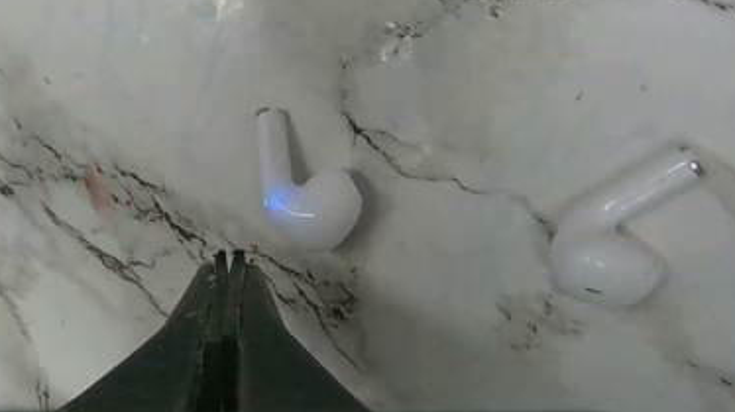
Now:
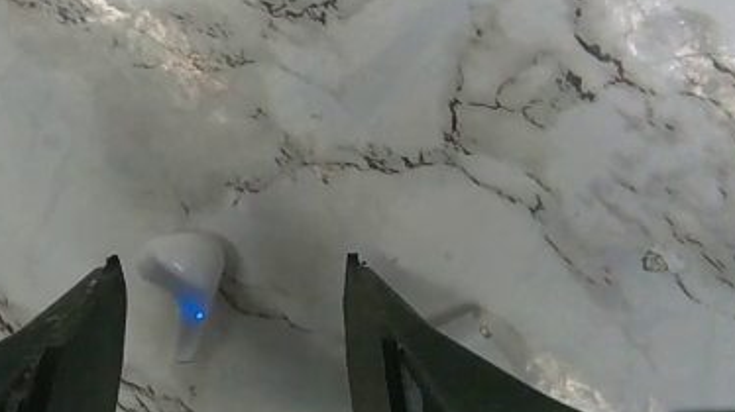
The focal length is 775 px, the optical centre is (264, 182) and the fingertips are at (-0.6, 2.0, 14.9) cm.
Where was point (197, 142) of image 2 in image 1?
out of view
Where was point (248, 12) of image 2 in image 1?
out of view
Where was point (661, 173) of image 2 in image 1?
out of view
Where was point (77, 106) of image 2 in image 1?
out of view
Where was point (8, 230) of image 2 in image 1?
[165, 111]
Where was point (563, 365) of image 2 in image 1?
out of view
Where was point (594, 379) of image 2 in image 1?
out of view
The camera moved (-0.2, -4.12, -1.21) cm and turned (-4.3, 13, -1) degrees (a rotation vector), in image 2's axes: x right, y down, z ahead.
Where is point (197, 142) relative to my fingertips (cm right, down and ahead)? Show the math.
Same point in image 1: out of view, so can't triangulate
Depth by eye ≈ 16.2 cm
Right of the camera = (x − centre x) × depth ÷ focal length = (197 − 264) × 16.2 ÷ 775 = -1.4 cm
Down from the camera = (y − centre y) × depth ÷ focal length = (142 − 182) × 16.2 ÷ 775 = -0.8 cm
Offset = (right, down, depth) − fingertips = (-1.4, -0.8, 16.2) − (-0.6, 2.0, 14.9) = (-0.8, -2.8, 1.3) cm
Would closing now pinch that exact spot? no
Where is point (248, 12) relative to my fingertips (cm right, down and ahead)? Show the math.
Same point in image 1: out of view, so can't triangulate
Depth by eye ≈ 15.2 cm
Right of the camera = (x − centre x) × depth ÷ focal length = (248 − 264) × 15.2 ÷ 775 = -0.3 cm
Down from the camera = (y − centre y) × depth ÷ focal length = (12 − 182) × 15.2 ÷ 775 = -3.3 cm
Offset = (right, down, depth) − fingertips = (-0.3, -3.3, 15.2) − (-0.6, 2.0, 14.9) = (0.3, -5.3, 0.3) cm
Would closing now pinch that exact spot? no
